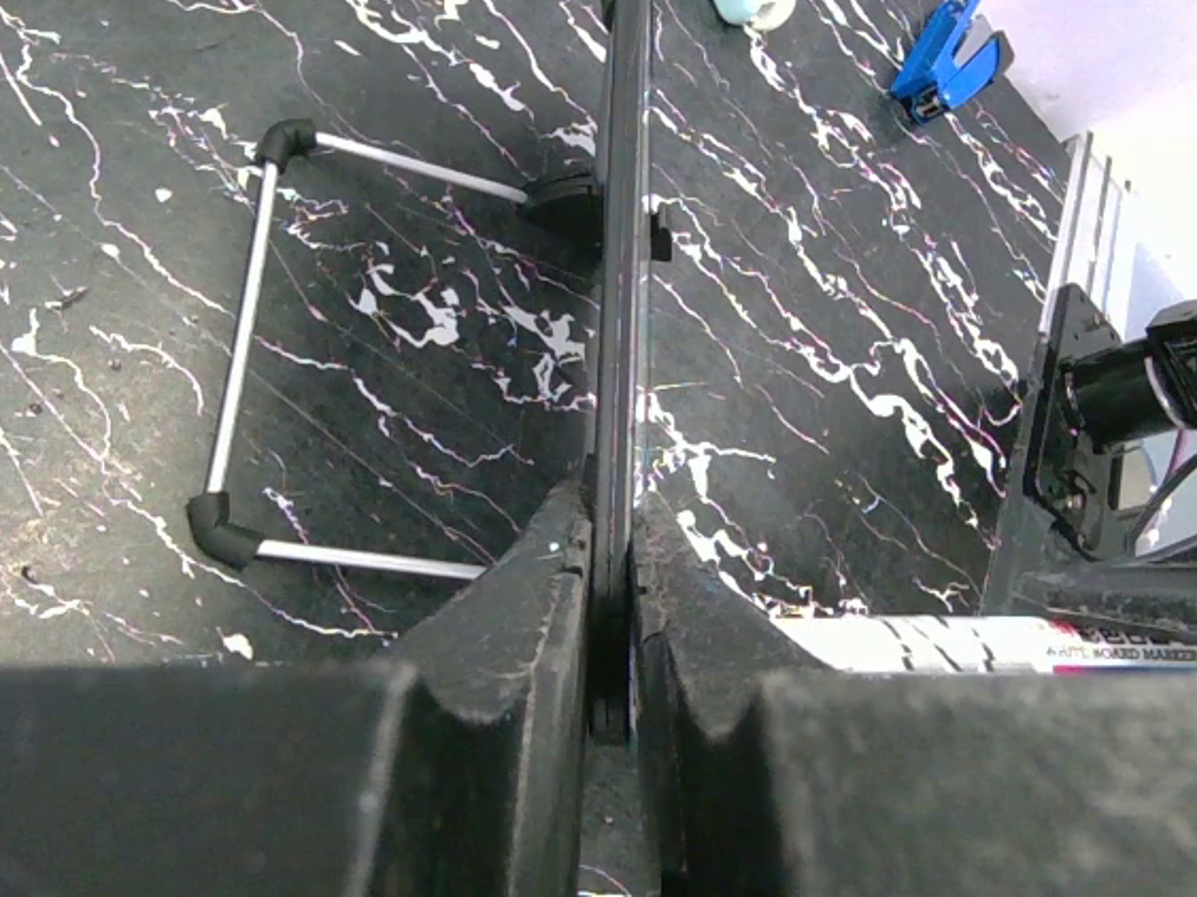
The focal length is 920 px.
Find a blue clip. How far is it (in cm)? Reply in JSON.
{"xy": [951, 58], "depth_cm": 62.1}
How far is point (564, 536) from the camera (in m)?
0.113
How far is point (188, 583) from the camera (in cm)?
26.8
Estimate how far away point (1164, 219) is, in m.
0.803
